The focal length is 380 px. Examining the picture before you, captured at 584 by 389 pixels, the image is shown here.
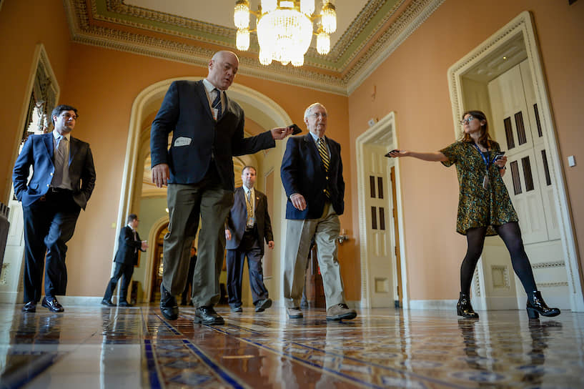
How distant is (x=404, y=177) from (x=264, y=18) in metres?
2.69

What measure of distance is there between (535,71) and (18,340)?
399cm

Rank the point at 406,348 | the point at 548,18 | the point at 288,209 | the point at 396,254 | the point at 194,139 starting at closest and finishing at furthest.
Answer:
1. the point at 406,348
2. the point at 194,139
3. the point at 288,209
4. the point at 548,18
5. the point at 396,254

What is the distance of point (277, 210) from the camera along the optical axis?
683 cm

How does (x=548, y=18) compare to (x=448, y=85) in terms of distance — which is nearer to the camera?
(x=548, y=18)

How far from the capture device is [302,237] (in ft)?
7.57

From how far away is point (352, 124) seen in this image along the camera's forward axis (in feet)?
22.1

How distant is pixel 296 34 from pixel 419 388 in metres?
4.37

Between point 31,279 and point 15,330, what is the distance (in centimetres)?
158

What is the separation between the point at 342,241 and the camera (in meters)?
6.10

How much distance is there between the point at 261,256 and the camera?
153 inches

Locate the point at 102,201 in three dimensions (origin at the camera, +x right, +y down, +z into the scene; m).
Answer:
(-2.55, 0.09, 5.14)

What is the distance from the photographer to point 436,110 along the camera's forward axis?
4.63 m

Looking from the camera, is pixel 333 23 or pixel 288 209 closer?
pixel 288 209

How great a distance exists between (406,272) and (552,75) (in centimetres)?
278

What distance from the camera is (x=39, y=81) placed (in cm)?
455

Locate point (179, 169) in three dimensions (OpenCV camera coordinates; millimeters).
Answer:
(-528, -116, 1794)

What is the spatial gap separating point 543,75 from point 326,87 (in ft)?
13.2

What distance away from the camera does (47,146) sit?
8.66 ft

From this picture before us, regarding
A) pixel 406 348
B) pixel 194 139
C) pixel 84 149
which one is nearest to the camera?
pixel 406 348

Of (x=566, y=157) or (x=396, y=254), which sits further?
(x=396, y=254)

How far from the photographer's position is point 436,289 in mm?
4410

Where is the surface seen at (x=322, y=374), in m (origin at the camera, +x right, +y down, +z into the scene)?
(0.04, 0.23, 0.49)
